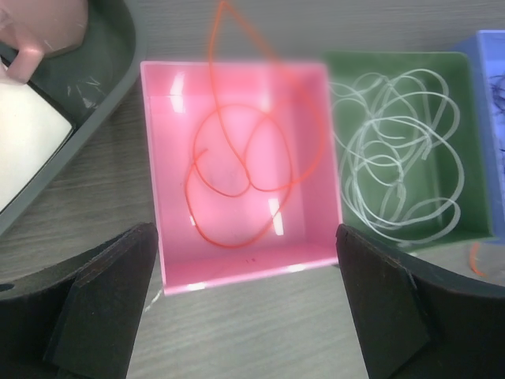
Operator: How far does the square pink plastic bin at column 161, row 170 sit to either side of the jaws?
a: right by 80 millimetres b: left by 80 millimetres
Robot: b
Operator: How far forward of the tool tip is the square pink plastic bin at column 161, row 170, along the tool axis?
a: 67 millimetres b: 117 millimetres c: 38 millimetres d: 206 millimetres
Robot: b
